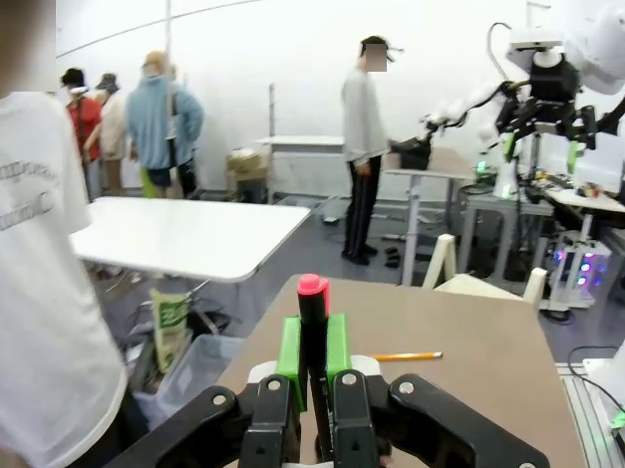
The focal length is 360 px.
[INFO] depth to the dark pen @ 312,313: 0.15m.
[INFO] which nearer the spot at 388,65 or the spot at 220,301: The spot at 220,301.
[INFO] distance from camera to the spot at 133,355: 1.56m.
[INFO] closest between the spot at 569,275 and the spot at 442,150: The spot at 569,275.
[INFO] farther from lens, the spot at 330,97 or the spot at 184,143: The spot at 330,97.
